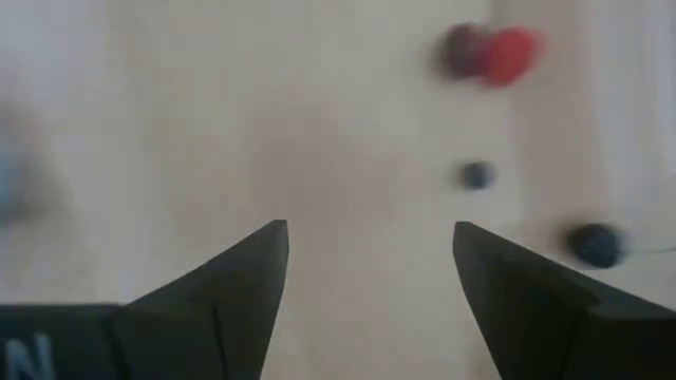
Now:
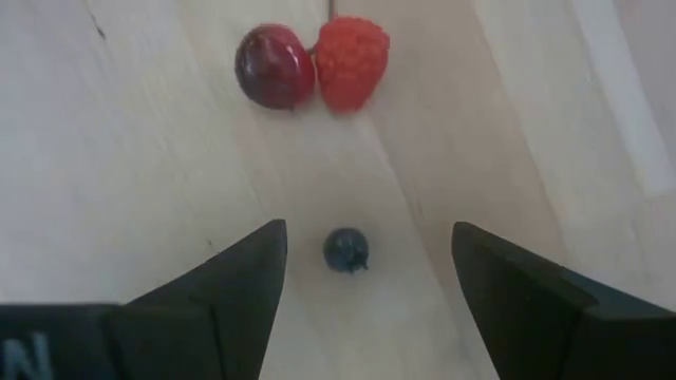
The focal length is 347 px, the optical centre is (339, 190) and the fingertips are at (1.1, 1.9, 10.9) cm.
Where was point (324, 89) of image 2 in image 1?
[492, 70]
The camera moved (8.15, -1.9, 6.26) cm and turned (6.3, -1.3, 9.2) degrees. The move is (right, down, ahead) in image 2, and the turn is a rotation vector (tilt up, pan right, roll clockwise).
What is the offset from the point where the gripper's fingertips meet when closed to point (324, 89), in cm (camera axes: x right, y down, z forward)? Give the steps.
Same point in image 1: (492, 70)
Lens distortion: small
Without the rotation = (492, 70) rotated by (-6.3, 1.3, -9.2) degrees = (478, 88)
Disparity in x = 478 - 324 = 154 px
Pixels from centre = 478 - 339 = 139 px
Depth = (focal length * move right - pixels from centre * move ahead) / disparity = (347 * 8.15 - 139 * 6.26) / 154 = (2828.05 - 870.14) / 154 = 1957.91 / 154 = 12.7 cm
Right of the camera = (x - centre x) * depth / focal length = (324 - 339) * 12.7 / 347 = -0.5 cm
Down from the camera = (y - centre y) * depth / focal length = (89 - 190) * 12.7 / 347 = -3.7 cm
From the fingertips = (right, down, depth) - fingertips = (-0.5, -3.7, 12.7) - (1.1, 1.9, 10.9) = (-1.6, -5.6, 1.8) cm
Would closing now pinch that exact spot? no
